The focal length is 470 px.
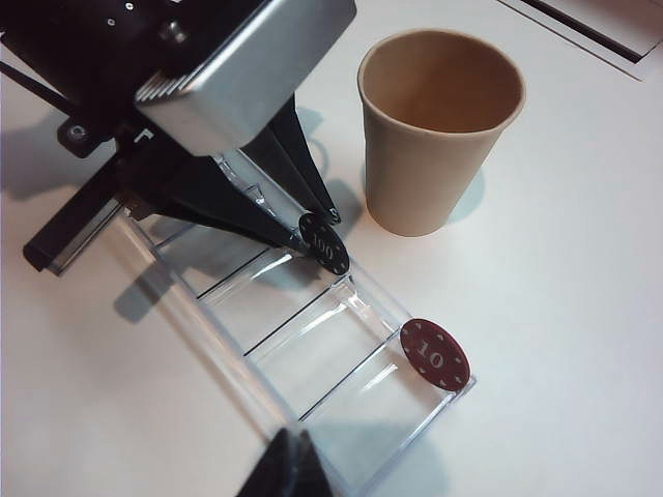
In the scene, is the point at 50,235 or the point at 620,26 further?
the point at 620,26

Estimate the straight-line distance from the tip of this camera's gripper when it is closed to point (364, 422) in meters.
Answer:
0.138

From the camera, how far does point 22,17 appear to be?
162 mm

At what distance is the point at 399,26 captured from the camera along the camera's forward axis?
1.264 ft

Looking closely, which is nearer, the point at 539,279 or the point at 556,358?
the point at 556,358

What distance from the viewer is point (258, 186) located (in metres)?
0.293

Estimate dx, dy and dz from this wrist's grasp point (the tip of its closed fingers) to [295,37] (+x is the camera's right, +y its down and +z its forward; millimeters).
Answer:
(-1, -89, 22)

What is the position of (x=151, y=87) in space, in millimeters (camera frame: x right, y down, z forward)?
(-48, -41, 123)

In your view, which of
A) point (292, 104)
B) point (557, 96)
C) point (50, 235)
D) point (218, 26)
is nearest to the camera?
point (218, 26)

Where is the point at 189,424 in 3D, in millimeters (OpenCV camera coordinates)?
(-69, 83, 222)

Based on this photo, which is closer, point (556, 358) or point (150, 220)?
point (556, 358)

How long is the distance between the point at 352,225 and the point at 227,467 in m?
0.145

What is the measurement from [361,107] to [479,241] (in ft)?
0.426

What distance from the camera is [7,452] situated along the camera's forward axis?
0.212m

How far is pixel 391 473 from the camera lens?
8.41 inches

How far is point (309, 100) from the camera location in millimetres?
337

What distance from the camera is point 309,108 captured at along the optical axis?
13.12 inches

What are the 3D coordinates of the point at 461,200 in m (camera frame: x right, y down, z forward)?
(0.078, -0.029, 0.296)

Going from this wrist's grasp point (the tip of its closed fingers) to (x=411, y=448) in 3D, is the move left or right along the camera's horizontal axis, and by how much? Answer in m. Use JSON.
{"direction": "right", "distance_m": 0.043}

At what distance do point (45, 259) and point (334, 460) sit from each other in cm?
14.7

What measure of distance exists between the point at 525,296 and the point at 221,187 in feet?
0.574

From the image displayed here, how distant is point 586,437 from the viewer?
0.225m

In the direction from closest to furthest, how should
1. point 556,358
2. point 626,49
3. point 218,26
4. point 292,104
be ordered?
1. point 218,26
2. point 292,104
3. point 556,358
4. point 626,49

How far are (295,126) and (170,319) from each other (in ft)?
0.395

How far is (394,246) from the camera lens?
27.7 cm

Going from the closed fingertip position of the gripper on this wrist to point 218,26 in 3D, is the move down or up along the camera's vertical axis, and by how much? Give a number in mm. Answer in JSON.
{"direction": "up", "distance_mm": 87}

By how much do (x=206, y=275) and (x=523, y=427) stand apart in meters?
0.180
